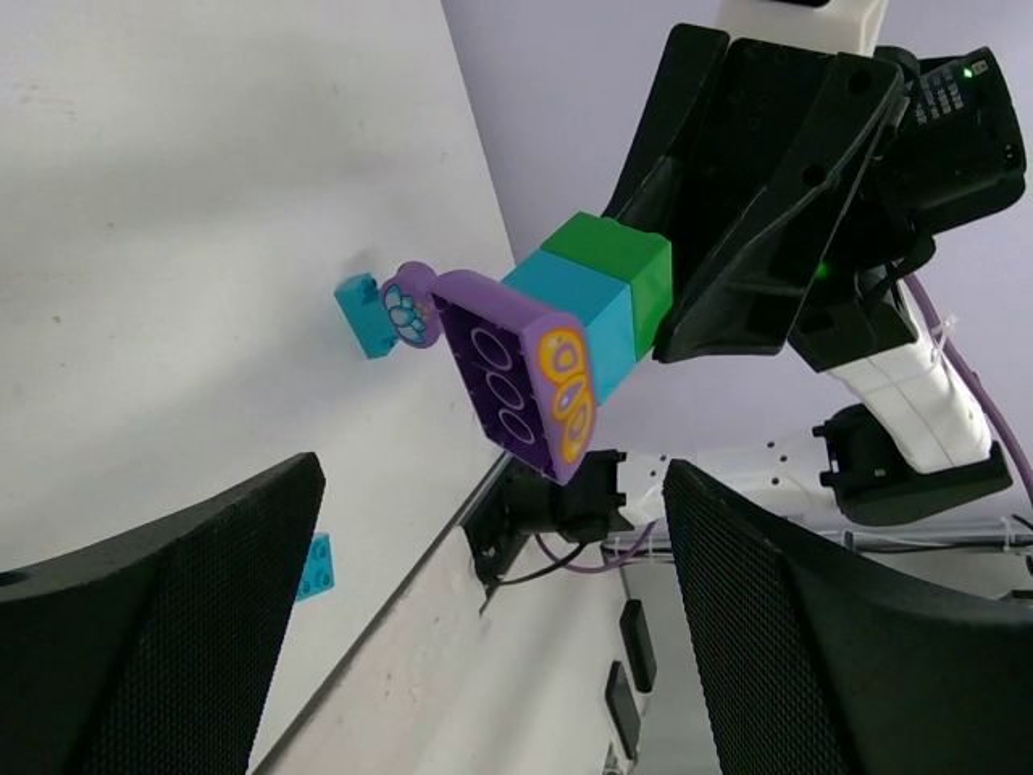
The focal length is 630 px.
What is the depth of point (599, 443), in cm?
98.1
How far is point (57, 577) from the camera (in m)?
0.076
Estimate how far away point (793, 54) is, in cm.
21.7
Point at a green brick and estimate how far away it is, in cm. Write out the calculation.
Location: (604, 246)
Edges: (578, 214), (665, 314)
Size in the image = sqrt((665 - 578)**2 + (314 - 214)**2) = 133 px
Actual size ~ 3.7 cm
Depth = focal length * actual size / size in the image = 630 * 3.7 / 133 = 17.5 cm
